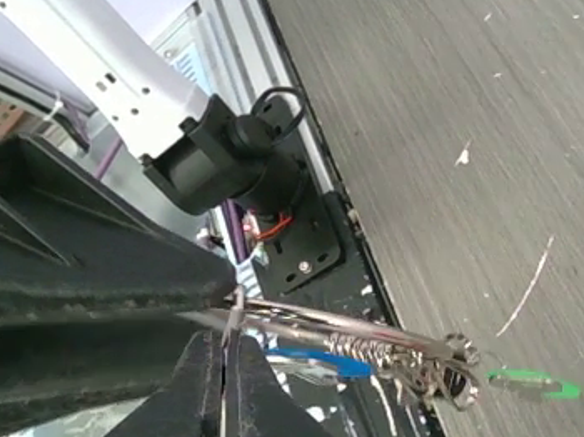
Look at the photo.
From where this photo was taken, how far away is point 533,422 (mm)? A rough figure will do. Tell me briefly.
Somewhere near 436 millimeters.
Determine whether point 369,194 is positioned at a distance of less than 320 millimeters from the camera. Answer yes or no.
No
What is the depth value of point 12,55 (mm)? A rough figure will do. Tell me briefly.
Close to 802 millimeters.
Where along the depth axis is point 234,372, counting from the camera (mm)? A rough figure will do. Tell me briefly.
Approximately 113 millimeters.
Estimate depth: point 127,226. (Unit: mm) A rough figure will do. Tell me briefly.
Roughly 173 millimeters from the viewpoint.
